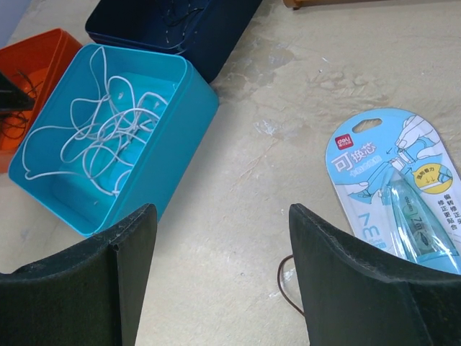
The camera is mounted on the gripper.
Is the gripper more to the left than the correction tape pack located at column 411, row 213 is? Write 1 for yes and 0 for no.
1

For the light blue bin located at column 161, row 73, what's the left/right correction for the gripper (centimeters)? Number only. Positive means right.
-7.1

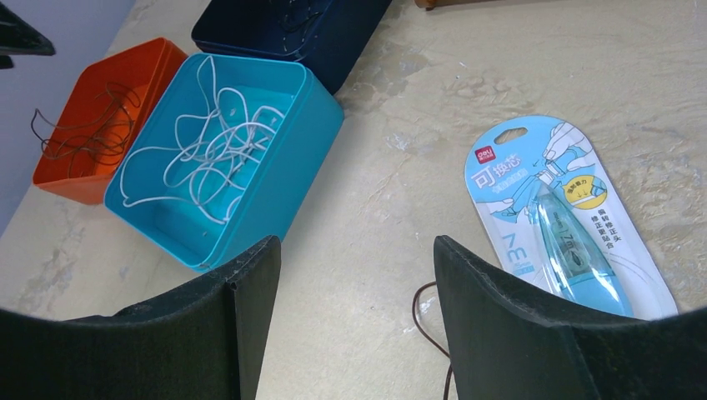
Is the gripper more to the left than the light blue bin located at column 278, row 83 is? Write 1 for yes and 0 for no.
0

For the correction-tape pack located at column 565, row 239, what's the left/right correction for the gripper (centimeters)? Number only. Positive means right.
11.6

